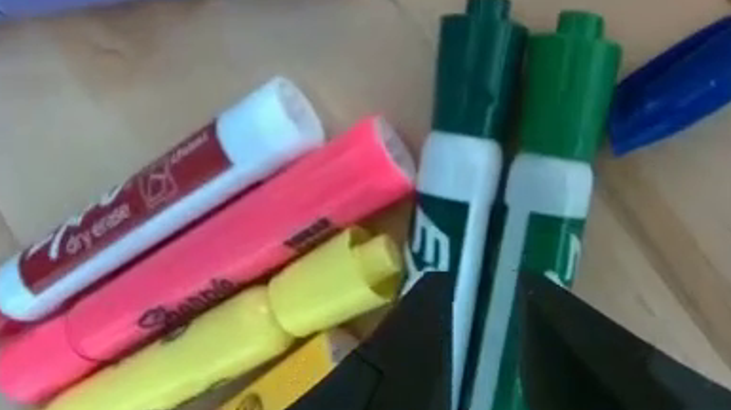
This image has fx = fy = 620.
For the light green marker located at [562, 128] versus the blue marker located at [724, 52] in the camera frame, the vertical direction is down.
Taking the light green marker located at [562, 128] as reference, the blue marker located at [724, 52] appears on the right side in the photo.
